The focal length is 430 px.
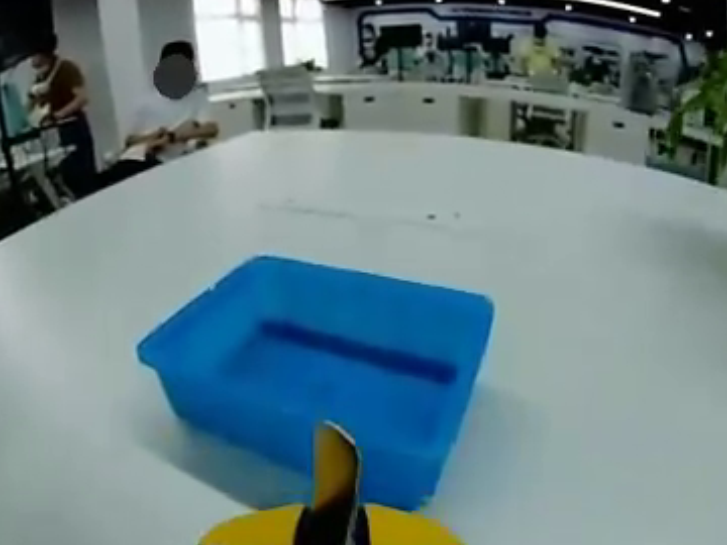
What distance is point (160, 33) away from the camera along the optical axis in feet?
10.127

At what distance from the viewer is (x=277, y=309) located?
0.968ft

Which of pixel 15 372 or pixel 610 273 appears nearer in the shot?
pixel 15 372

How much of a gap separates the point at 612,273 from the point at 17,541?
0.508 meters

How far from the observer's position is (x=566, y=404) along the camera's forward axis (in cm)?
23.1

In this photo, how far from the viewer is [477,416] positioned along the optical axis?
0.748 ft

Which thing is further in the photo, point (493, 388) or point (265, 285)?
point (265, 285)

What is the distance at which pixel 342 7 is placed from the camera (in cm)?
527.2

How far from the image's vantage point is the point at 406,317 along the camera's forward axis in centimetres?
25.8

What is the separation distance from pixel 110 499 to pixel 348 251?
0.307 metres

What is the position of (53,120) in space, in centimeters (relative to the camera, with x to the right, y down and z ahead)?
(-161.8, -84.9, 172.6)

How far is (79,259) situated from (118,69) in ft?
12.514

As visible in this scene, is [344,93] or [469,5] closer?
[344,93]

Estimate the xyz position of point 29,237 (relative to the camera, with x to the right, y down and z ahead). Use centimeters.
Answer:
(-54.5, -6.8, 54.4)

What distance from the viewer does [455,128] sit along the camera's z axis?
7.861 ft

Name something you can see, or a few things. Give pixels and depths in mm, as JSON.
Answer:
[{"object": "container", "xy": [318, 360], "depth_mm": 270}, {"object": "tweezers", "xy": [336, 511], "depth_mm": 82}]

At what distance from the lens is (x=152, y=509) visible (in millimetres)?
169

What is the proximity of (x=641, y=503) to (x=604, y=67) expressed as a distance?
589.9 centimetres
